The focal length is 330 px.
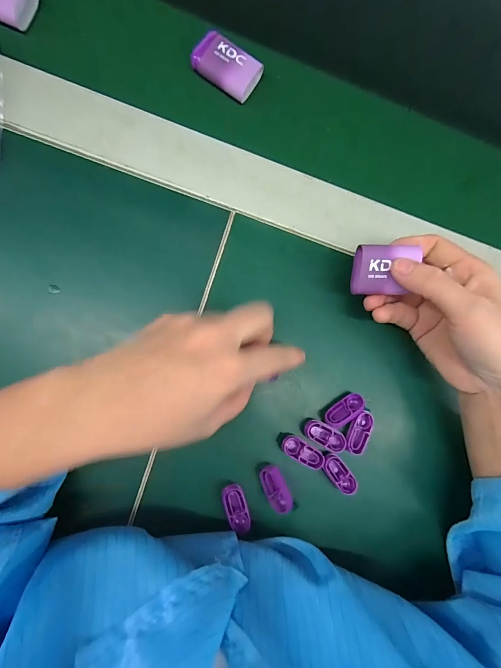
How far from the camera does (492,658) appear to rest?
191mm

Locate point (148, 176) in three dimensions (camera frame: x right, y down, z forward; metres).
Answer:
(-0.078, -0.120, 0.252)

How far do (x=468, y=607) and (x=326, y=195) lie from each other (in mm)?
309

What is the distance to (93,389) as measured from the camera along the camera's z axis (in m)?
0.167

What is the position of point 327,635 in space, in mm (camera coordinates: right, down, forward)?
(40, 157, 171)

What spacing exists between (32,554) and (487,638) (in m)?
0.269

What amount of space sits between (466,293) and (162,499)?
247mm

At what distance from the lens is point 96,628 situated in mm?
158

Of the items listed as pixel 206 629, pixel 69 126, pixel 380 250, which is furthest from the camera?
pixel 69 126

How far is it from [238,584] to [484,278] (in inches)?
9.48

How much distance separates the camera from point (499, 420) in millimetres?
216

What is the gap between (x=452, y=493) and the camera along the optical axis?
27.1 centimetres

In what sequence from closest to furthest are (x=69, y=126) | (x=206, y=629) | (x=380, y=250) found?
1. (x=206, y=629)
2. (x=380, y=250)
3. (x=69, y=126)

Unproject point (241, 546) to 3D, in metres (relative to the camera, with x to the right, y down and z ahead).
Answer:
(-0.006, 0.142, 0.221)

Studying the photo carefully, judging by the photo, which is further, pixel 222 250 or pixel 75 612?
pixel 222 250

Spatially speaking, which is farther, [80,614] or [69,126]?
[69,126]

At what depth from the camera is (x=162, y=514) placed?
0.243 metres

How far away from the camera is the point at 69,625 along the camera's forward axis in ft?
0.513

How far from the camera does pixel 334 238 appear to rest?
0.881 ft

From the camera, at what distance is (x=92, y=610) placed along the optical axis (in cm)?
16.3

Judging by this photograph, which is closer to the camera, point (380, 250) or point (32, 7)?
point (380, 250)

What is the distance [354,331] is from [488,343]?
0.295 ft

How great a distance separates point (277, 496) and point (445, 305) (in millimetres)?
175
